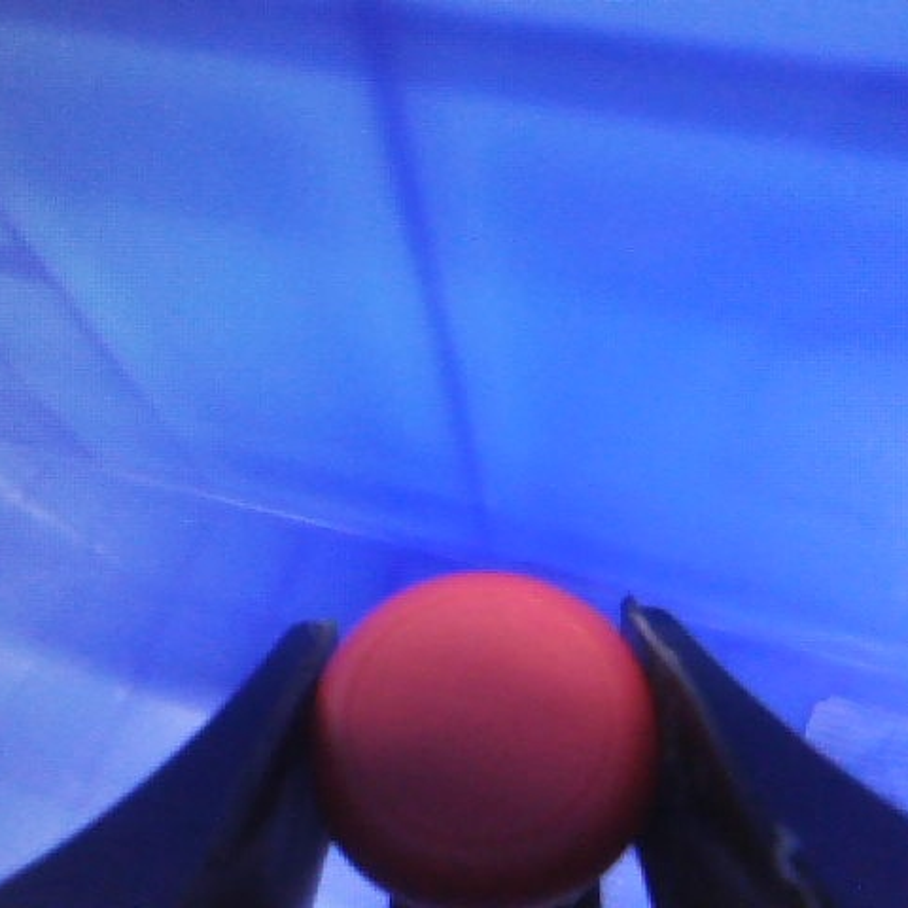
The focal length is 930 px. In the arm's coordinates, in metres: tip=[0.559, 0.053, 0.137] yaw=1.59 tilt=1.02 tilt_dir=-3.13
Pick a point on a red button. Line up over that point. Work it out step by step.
Red button: pixel (487, 723)
Where the gripper would land: (485, 688)
Offset right in the image ~ 0.000 m
Offset up in the image ~ -0.011 m
Image right, in the arm's axes = (cos(yaw), sin(yaw)) = (cos(1.59), sin(1.59)) = (-0.019, 1.000)
Image up, in the arm's axes = (-sin(yaw), cos(yaw)) = (-1.000, -0.019)
Move = offset right * image right + offset up * image up = 0.000 * (-0.019, 1.000) + (-0.011) * (-1.000, -0.019) = (0.011, 0.000) m
Target = tip + move = (0.559, 0.053) + (0.011, 0.000) = (0.570, 0.053) m
Length of the move = sqrt(0.011**2 + 0.000**2) = 0.011 m
Lined up before moving (within 0.02 m)? 0.011 < 0.02, so yes
